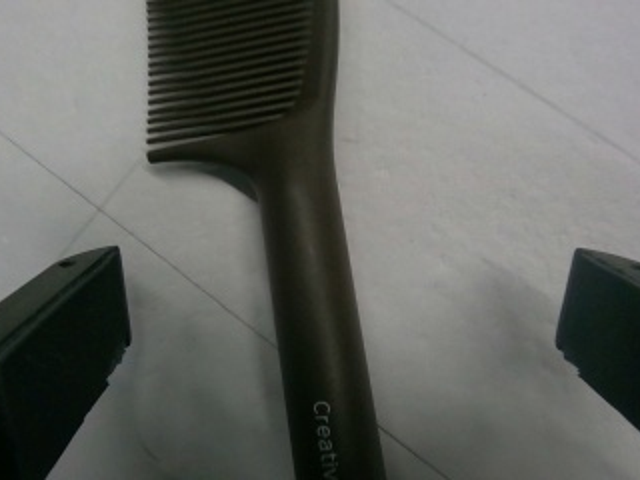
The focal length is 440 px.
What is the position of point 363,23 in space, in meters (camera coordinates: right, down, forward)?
(0.012, -0.060, 0.120)

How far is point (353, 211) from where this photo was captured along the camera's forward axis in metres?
0.11

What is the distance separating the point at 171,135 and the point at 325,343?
0.06 metres

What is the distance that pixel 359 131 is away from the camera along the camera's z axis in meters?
0.12

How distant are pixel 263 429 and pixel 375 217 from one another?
0.194ft

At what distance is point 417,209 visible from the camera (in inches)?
4.45

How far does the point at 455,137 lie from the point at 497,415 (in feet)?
0.23

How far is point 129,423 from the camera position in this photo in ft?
0.34

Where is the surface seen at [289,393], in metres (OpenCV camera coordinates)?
(-0.007, 0.033, 0.093)

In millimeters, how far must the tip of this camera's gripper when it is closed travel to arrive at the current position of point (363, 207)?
17

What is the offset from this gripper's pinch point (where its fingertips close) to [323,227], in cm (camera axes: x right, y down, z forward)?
(-0.3, -0.9, -1.5)

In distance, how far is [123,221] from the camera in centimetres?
11.0

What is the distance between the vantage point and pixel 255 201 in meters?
0.11

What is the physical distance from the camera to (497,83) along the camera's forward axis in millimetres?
119

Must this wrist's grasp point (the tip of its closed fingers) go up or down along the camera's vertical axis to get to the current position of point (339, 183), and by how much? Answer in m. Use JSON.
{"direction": "up", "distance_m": 0.021}

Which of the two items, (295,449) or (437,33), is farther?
(437,33)

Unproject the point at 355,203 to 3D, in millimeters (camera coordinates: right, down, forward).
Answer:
(9, -10, 113)

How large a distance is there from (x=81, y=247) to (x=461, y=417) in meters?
0.10

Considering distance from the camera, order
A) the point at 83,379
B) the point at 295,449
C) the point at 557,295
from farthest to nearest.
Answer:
the point at 557,295
the point at 295,449
the point at 83,379

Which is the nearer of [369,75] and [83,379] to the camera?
[83,379]

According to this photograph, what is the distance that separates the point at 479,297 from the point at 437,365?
0.02 meters

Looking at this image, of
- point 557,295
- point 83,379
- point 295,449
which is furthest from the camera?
point 557,295

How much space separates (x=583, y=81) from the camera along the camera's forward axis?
0.12 meters

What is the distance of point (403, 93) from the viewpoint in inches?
4.63

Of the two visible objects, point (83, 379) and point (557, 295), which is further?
point (557, 295)

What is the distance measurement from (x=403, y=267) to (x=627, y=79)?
3.14 inches

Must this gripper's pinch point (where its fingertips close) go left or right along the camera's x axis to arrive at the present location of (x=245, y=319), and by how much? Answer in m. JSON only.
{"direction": "left", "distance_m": 0.023}
